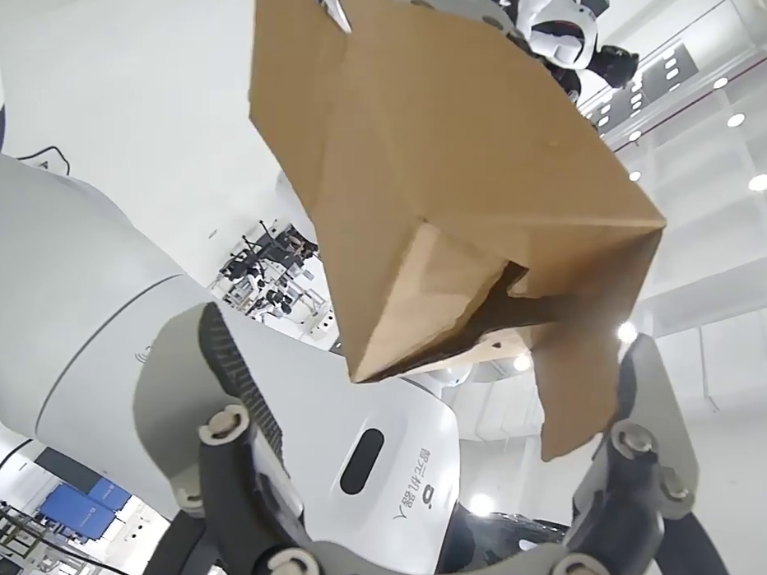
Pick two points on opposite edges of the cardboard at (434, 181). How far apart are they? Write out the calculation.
Real size ≈ 14.0 cm
Edges: (362, 381), (492, 26)
Size in the image = sqrt((492 - 362)^2 + (381 - 26)^2) = 378 px
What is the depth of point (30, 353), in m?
0.308
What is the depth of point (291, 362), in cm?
42.4
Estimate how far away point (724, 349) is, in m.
4.728
